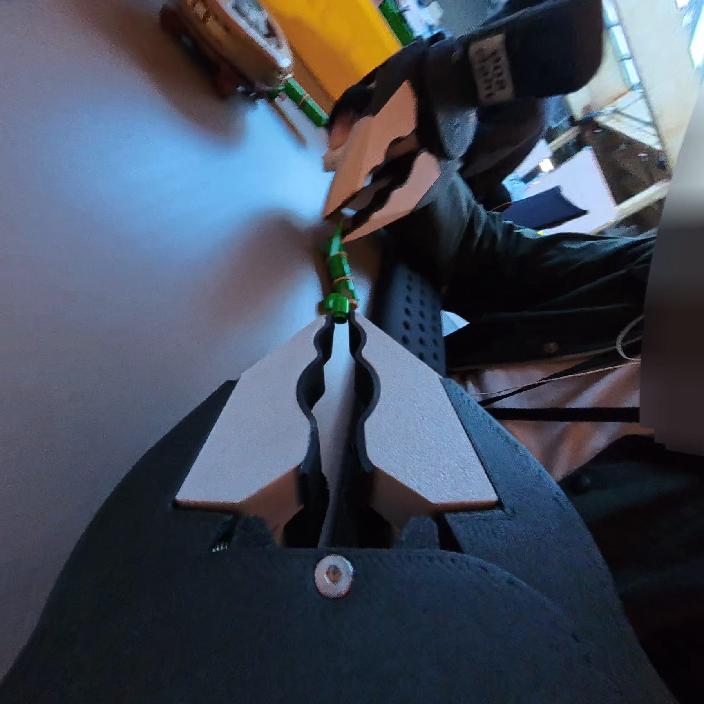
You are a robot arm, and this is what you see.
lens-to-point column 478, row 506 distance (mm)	65
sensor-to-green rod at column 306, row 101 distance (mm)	350
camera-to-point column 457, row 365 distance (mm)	432
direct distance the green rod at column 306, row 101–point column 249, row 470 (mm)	409
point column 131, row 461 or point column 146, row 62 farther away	point column 146, row 62
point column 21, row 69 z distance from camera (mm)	154
